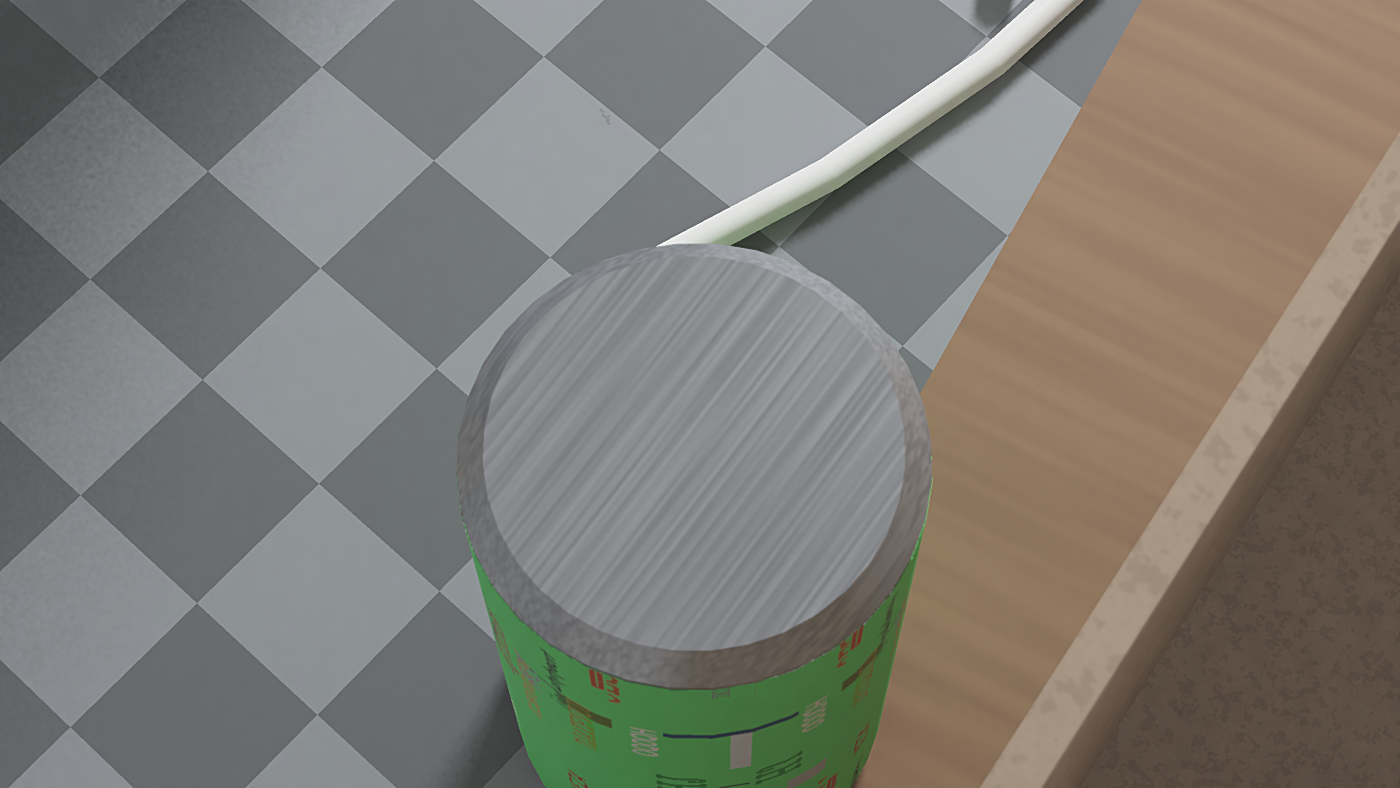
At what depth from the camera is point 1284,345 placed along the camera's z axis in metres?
0.250

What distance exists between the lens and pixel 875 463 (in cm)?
35.0

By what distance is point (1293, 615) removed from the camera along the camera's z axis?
1.528 ft

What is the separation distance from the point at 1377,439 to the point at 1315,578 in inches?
1.21

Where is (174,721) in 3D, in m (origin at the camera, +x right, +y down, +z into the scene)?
(-0.095, 0.059, 0.463)

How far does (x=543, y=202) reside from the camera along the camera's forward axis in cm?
50.2

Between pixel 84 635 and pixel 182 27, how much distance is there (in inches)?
5.04

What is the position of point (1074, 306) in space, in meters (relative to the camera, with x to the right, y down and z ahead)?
(0.072, -0.017, 0.493)

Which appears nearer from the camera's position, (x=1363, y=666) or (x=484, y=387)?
(x=484, y=387)

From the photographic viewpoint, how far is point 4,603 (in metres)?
0.471

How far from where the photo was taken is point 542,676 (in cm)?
36.7

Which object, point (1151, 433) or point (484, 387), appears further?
point (1151, 433)

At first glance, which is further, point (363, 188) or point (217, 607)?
point (363, 188)

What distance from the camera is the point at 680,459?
1.150ft

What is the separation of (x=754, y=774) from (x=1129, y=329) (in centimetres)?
14.3

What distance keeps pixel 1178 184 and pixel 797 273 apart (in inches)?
6.39

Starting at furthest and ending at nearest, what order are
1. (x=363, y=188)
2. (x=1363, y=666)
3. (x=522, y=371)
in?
(x=363, y=188) > (x=1363, y=666) > (x=522, y=371)

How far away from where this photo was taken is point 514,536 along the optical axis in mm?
346

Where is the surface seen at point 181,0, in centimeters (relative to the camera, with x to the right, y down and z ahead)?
(-10.5, -8.0, 52.0)

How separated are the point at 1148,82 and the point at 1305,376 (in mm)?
254

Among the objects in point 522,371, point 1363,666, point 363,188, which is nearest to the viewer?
point 522,371

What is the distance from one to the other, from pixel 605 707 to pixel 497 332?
0.145 meters

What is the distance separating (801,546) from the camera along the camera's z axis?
0.346 m
